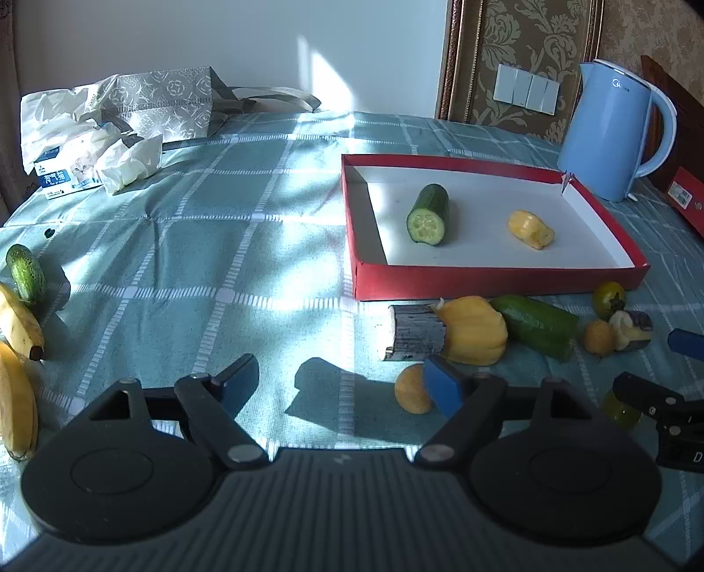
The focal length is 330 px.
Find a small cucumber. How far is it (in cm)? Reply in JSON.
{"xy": [426, 221], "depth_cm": 26.6}
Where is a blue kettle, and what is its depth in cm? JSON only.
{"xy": [605, 140], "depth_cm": 37.0}
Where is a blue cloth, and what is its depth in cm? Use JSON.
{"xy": [216, 259], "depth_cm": 25.6}
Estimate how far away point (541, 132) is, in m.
0.64
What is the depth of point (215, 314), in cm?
21.5
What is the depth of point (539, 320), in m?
0.19
